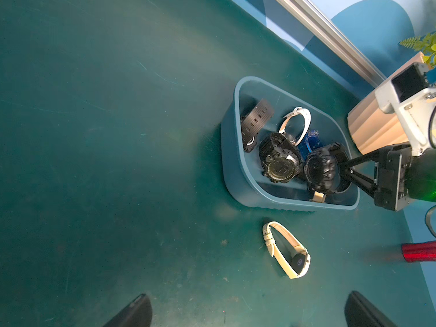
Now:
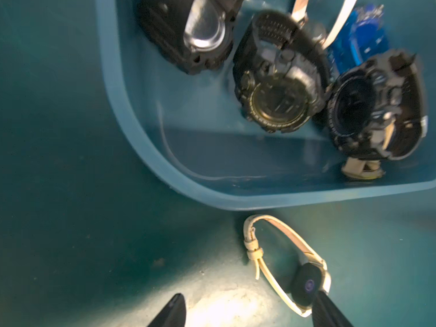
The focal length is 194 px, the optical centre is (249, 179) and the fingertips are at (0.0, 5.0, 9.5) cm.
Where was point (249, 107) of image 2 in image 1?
[267, 169]
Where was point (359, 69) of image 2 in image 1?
[315, 154]
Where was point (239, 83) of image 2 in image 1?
[264, 159]
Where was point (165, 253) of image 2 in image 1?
[227, 237]
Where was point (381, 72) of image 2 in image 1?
[325, 156]
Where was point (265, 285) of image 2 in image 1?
[273, 264]
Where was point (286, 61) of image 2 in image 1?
[285, 153]
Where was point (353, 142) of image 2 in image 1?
[317, 186]
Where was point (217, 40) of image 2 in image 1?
[251, 141]
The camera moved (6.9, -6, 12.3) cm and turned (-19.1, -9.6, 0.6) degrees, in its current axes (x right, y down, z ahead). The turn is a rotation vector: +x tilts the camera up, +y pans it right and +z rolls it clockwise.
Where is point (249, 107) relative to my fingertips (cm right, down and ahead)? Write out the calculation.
Match in image 1: (267, 169)
Lens distortion: small
Without the rotation = (267, 169) rotated by (19.1, 9.6, -0.6) degrees = (303, 98)
Disparity in x = 303 - 249 = 54 px
Pixels from centre = 303 - 249 = 54 px
Depth = (focal length * move right - pixels from centre * move ahead) / disparity = (194 * 6.9 - 54 * 12.3) / 54 = (1338.6 - 664.2) / 54 = 674.4 / 54 = 12.5 cm
Right of the camera: about 0.0 cm
Down from the camera: about -4.4 cm
Offset = (right, down, depth) - fingertips = (0.0, -4.4, 12.5) - (0.0, 5.0, 9.5) = (0.0, -9.4, 3.0) cm
If I closed now, would that point be between the fingertips? no
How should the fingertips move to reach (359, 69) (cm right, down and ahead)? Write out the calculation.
Match in image 1: (315, 154)
Lens distortion: small
Without the rotation = (315, 154) rotated by (19.1, 9.6, -0.6) degrees = (364, 76)
Disparity in y = 76 - 69 = 7 px, too small to triangulate
Depth: about 13.2 cm
Right of the camera: about 7.5 cm
Down from the camera: about -7.0 cm
Offset = (right, down, depth) - fingertips = (7.5, -7.0, 13.2) - (0.0, 5.0, 9.5) = (7.5, -12.0, 3.7) cm
If I closed now, would that point be between the fingertips? no
